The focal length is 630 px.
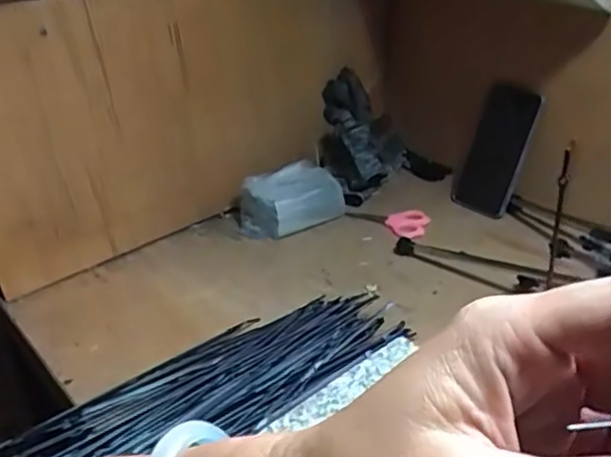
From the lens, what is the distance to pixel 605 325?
6.02 inches

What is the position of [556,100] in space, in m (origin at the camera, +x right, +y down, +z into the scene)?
(0.299, -0.152, 0.750)

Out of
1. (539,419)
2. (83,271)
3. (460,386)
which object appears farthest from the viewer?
(83,271)

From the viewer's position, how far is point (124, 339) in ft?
2.091

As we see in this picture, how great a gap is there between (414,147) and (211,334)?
1.653 feet

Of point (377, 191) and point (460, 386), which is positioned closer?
point (460, 386)

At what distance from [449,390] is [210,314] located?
1.707 feet

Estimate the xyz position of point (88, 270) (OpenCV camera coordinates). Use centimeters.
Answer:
(-25.9, 5.1, 75.4)

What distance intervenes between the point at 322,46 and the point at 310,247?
26.7 centimetres

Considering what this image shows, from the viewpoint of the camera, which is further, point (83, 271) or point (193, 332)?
point (83, 271)

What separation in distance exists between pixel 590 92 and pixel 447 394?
0.662 metres

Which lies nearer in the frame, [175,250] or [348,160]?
[175,250]

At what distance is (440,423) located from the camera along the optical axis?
6.16 inches

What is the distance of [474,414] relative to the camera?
0.518 feet

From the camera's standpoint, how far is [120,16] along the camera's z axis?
59.6cm

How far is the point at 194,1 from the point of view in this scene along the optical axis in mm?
627

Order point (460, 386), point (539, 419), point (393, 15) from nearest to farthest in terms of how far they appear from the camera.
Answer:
point (460, 386)
point (539, 419)
point (393, 15)

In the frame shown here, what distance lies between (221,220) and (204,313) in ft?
0.697

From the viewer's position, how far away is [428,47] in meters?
0.824

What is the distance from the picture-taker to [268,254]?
76.5 cm

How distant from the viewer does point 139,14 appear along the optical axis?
0.599 meters

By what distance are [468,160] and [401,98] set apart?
15.8 cm

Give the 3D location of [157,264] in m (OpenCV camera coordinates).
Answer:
(-0.178, 0.044, 0.762)
